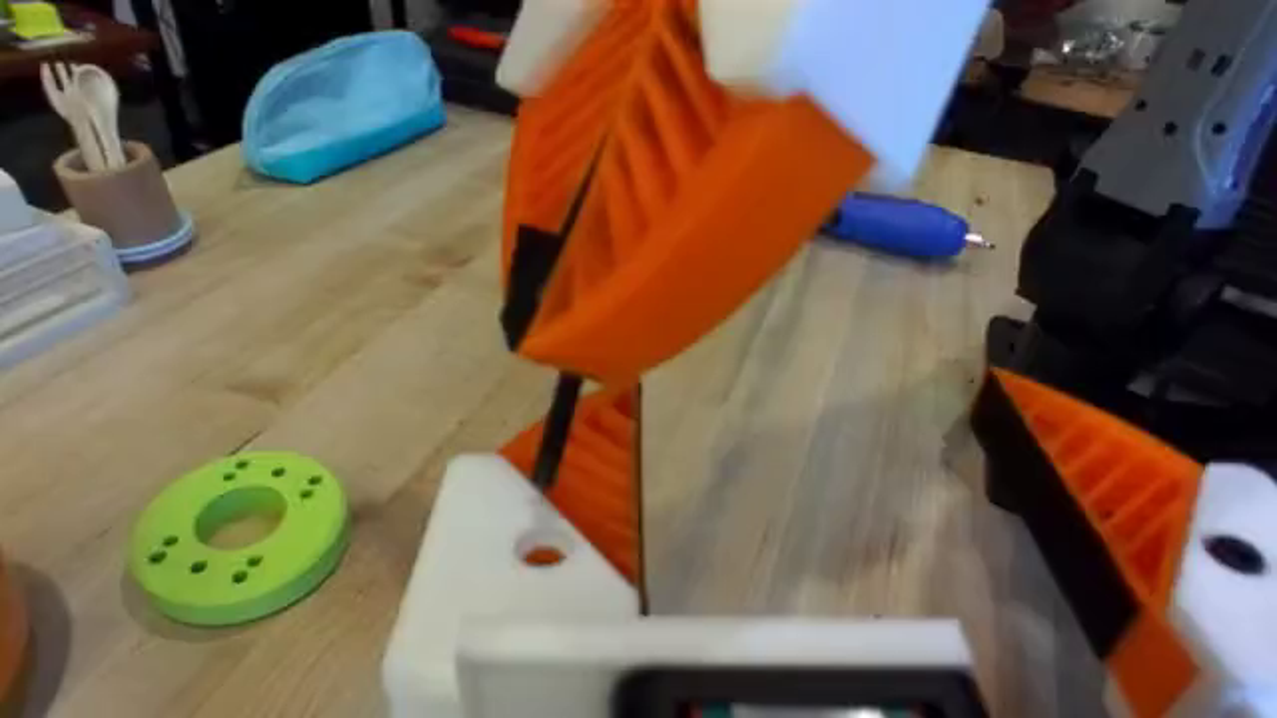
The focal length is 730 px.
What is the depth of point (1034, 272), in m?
0.375
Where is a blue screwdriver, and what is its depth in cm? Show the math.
Pixel: (906, 228)
Edges: (904, 256), (915, 199)
Size in pixels = sqrt((915 - 904)^2 + (256 - 199)^2) = 58 px
Real size ≈ 4.7 cm
Depth = focal length * real size / size in pixels = 730 * 4.7 / 58 = 59.2 cm
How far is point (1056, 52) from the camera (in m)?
1.816
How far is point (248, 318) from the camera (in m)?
0.478
